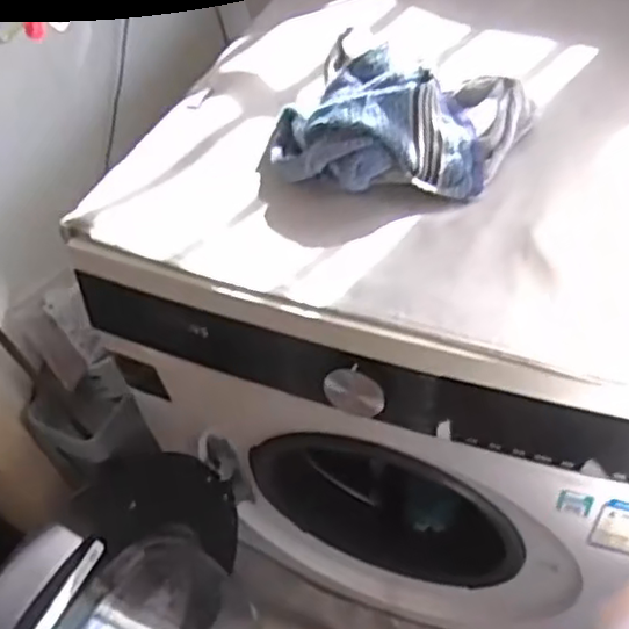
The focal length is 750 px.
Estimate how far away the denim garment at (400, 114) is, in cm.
70.0
